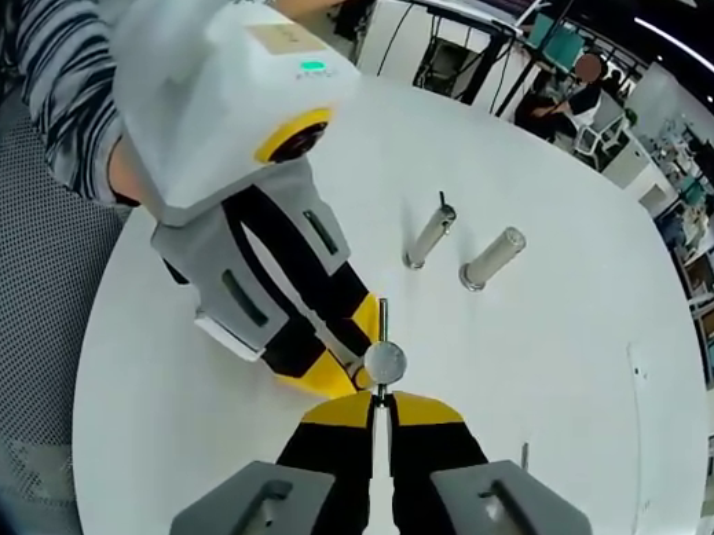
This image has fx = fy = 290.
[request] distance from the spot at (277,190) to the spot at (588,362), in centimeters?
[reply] ~32.4 cm.
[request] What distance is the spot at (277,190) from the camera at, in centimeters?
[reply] ~12.8 cm.
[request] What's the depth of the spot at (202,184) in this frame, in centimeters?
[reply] ~7.5 cm.
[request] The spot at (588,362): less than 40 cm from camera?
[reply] Yes.
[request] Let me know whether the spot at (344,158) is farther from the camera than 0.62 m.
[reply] No.
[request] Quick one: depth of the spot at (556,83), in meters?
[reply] ~1.489 m.
